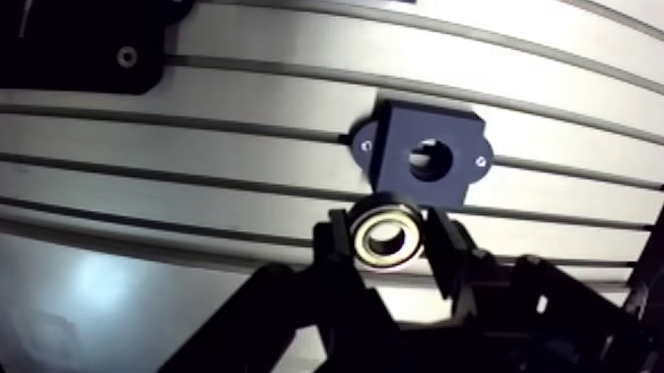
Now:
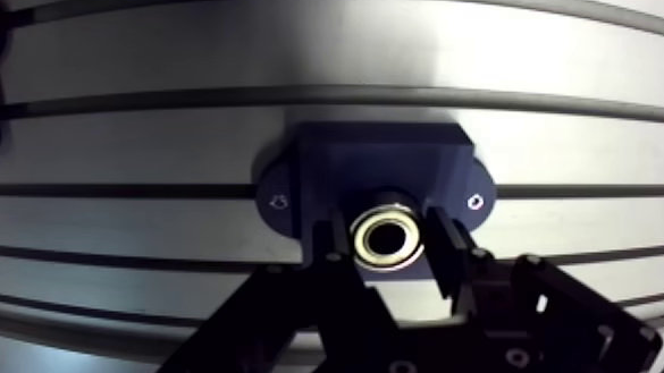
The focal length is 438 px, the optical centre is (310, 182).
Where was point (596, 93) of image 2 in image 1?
[558, 105]
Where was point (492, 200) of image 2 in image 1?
[490, 163]
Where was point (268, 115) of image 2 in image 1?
[366, 91]
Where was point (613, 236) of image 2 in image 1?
[568, 205]
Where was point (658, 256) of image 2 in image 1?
[602, 229]
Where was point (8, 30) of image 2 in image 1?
[194, 2]
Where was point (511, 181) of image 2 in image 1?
[503, 154]
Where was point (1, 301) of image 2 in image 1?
[97, 219]
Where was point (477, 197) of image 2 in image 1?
[482, 159]
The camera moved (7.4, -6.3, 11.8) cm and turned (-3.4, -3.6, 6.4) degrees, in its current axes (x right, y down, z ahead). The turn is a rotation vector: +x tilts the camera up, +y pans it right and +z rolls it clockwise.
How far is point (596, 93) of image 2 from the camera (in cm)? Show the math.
Match in image 1: (558, 105)
Lens distortion: too large to triangulate
Depth ~ 18.4 cm
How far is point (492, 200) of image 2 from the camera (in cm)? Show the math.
Match in image 1: (490, 163)
Lens distortion: too large to triangulate
Depth ~ 20.5 cm
